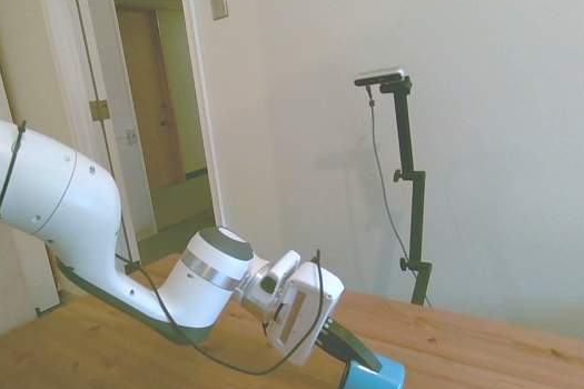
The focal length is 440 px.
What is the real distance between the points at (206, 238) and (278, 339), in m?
0.23
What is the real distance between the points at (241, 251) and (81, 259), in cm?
22.0
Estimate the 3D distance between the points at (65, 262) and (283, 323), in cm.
34.9
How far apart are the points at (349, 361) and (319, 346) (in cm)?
5.0
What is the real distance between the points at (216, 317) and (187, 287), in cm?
6.6
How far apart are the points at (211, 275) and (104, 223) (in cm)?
17.5
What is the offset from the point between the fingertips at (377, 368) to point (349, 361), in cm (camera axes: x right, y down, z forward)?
-3.7, -0.5, 1.3
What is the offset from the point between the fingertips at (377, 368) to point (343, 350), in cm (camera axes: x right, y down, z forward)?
-4.6, -2.0, 1.7
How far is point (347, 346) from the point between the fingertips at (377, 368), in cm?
5.4
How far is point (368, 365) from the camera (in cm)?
63.0
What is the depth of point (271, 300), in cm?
66.1
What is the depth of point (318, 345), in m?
0.68
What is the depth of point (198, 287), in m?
0.61
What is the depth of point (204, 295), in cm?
61.6
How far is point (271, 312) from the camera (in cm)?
68.6
